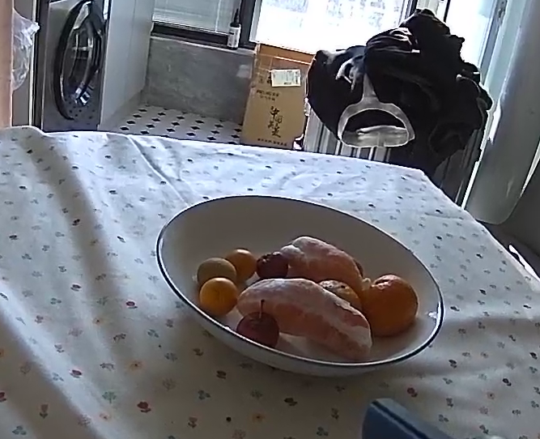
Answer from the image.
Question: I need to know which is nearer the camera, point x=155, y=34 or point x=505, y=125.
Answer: point x=505, y=125

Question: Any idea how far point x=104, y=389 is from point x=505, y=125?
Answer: Roughly 138 cm in a straight line.

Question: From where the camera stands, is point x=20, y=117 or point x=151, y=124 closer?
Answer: Point x=20, y=117 is nearer the lens.

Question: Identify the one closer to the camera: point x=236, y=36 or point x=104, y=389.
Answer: Point x=104, y=389, by the look of it.

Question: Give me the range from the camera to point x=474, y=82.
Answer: 138 cm or so.

